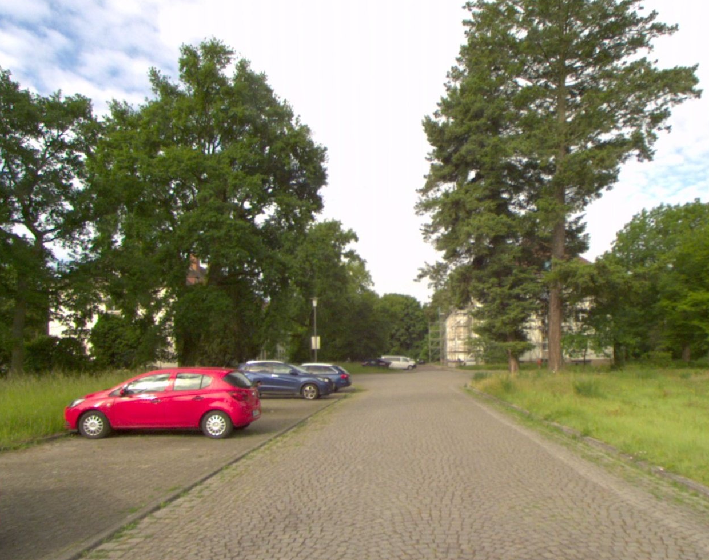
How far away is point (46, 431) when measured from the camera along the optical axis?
443 inches

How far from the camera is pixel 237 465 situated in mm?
8597

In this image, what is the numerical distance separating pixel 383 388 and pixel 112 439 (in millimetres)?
17985

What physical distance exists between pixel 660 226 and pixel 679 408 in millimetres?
45340

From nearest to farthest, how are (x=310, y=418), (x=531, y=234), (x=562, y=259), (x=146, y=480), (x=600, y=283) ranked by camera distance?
(x=146, y=480) → (x=310, y=418) → (x=600, y=283) → (x=562, y=259) → (x=531, y=234)

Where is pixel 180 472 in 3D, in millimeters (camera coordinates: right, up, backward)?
(-2697, -3069, -8239)

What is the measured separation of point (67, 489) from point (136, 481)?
85 centimetres

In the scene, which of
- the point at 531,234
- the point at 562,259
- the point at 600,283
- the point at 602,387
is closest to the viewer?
the point at 602,387

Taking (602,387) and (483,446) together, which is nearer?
(483,446)

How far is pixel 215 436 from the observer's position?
10695mm

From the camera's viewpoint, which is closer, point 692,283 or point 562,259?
point 562,259

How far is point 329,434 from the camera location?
11493mm

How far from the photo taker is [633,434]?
8.67m

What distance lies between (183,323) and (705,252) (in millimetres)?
37170

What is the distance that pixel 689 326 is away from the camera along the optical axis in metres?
36.3

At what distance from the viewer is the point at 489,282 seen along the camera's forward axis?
1266 inches

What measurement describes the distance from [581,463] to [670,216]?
5515 cm

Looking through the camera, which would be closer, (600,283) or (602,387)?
(602,387)

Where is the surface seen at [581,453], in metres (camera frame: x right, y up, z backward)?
(4.10, -3.09, -8.58)

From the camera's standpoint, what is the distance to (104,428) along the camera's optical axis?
1093cm

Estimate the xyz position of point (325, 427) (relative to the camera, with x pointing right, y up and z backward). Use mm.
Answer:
(-689, -3705, -12813)

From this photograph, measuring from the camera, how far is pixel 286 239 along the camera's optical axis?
4235 cm

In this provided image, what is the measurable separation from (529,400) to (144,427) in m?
11.1
